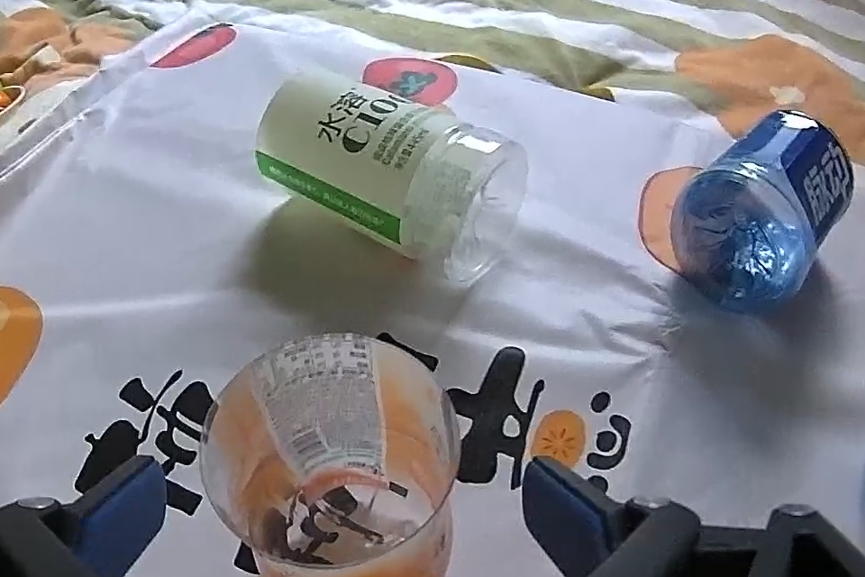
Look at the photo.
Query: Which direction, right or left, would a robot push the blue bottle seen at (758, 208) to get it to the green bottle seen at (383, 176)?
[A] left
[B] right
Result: [A] left
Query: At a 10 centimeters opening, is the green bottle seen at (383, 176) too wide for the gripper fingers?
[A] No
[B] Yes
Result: [A] No
